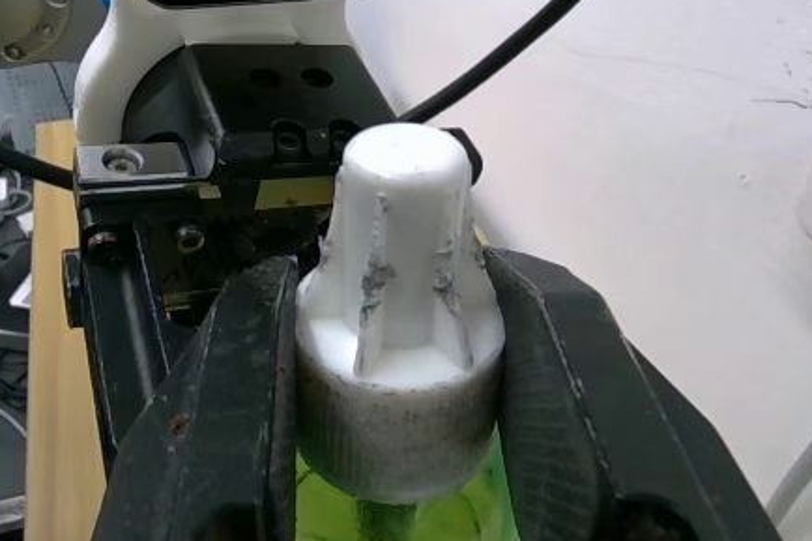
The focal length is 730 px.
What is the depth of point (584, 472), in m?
0.062
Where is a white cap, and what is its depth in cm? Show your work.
Location: (399, 321)
Edge pixels: (401, 124), (401, 502)
Size in pixels = 502 − 124 = 378 px
Actual size ≈ 4.4 cm
Distance = focal length × actual size ÷ size in pixels = 730 × 4.4 ÷ 378 = 8.5 cm
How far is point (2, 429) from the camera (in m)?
0.967
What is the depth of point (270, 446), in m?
0.063
